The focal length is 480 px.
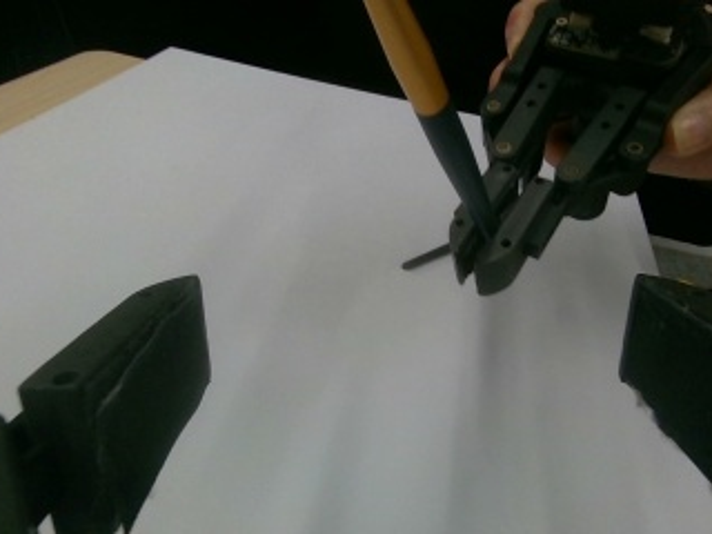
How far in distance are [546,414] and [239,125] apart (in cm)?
33.6

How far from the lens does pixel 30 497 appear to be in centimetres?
5.4

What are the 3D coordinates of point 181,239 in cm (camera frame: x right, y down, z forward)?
(-11.0, -1.8, 30.8)

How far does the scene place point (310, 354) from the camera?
0.25m

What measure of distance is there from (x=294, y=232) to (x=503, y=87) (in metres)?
0.17

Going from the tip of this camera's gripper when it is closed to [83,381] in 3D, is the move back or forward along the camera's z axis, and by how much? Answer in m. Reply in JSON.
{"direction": "back", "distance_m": 0.054}

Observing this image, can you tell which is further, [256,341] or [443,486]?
[256,341]

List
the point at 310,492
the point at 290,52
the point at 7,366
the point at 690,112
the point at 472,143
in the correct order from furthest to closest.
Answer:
the point at 290,52 → the point at 472,143 → the point at 7,366 → the point at 310,492 → the point at 690,112

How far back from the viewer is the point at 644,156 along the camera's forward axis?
0.16m

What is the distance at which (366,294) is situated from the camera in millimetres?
291

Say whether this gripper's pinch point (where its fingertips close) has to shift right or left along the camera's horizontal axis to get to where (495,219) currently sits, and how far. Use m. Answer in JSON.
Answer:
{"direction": "right", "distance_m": 0.032}

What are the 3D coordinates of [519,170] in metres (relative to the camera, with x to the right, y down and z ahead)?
(0.063, -0.038, 0.185)

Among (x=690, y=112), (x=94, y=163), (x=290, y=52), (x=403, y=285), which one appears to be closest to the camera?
(x=690, y=112)

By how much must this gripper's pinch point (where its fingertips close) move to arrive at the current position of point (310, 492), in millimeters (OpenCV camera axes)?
(-31, 86, 86)

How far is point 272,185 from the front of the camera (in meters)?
0.36

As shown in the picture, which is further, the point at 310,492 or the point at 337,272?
the point at 337,272

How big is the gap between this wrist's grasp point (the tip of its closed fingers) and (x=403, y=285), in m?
0.19

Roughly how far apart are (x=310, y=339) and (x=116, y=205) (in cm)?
16.9

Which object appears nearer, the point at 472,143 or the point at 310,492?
the point at 310,492

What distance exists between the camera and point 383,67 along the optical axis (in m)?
1.15

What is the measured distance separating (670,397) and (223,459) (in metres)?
0.18

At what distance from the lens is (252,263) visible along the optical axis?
29.8 centimetres

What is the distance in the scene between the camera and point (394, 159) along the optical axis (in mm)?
415

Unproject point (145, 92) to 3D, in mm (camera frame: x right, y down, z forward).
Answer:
(-195, -163, 451)

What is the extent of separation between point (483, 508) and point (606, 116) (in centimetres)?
16.5

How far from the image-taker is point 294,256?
0.31m

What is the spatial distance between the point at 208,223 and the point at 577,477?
25.8 cm
